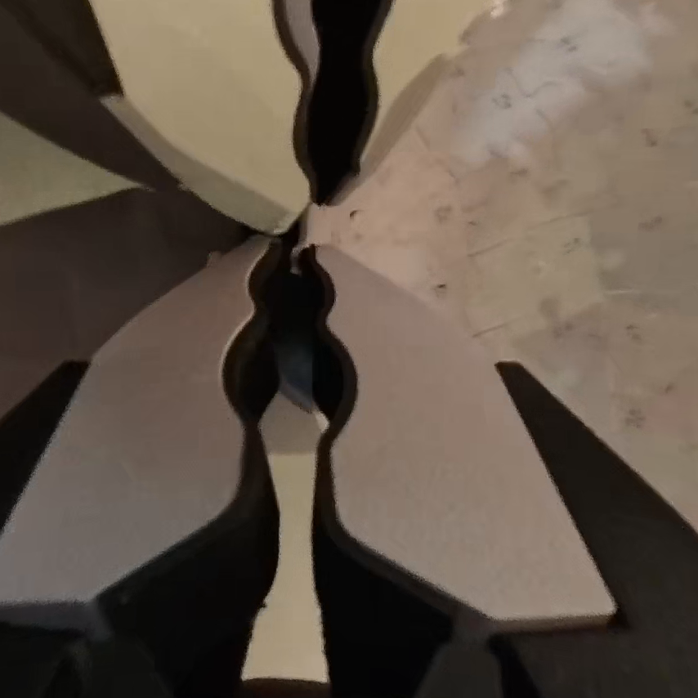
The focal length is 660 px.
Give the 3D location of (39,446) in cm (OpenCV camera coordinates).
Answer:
(-3.8, 1.1, 7.8)

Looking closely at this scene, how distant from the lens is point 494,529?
0.074m

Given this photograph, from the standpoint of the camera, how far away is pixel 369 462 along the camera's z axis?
8.0 centimetres

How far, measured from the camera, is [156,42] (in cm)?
7.1

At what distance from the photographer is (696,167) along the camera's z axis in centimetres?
8.3

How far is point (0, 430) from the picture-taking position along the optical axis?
80mm

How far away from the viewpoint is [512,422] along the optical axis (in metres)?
0.088

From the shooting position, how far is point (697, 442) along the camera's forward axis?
0.277 feet

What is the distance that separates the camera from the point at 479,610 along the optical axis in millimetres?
67

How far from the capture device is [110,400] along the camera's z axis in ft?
0.281

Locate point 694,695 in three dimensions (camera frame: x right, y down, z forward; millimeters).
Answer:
(29, 30, 62)
